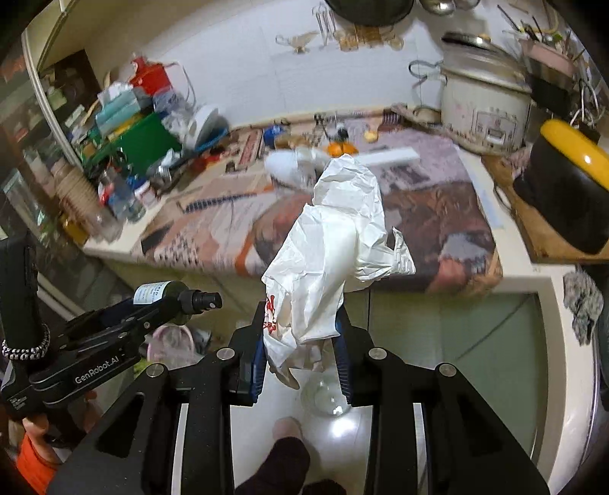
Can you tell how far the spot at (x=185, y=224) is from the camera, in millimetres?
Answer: 483 mm.
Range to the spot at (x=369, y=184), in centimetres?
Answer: 14 cm.
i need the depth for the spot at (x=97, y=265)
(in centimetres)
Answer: 80 cm.
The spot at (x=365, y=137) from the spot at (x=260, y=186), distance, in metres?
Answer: 0.30 m.
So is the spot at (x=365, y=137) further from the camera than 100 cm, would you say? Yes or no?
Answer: No.
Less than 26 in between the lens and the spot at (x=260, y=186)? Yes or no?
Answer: Yes.
